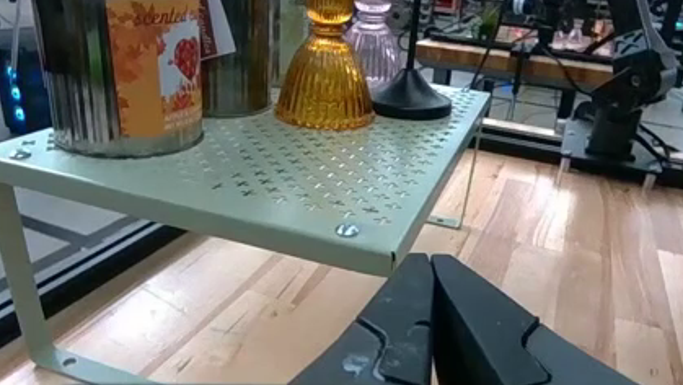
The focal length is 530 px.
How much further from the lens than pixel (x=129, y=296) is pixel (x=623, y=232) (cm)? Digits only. 13
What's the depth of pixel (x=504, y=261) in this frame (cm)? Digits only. 45
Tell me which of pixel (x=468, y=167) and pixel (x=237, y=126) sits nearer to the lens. pixel (x=237, y=126)
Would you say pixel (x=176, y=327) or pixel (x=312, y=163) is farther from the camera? pixel (x=176, y=327)
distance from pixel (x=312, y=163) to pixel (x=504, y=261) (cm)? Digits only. 25
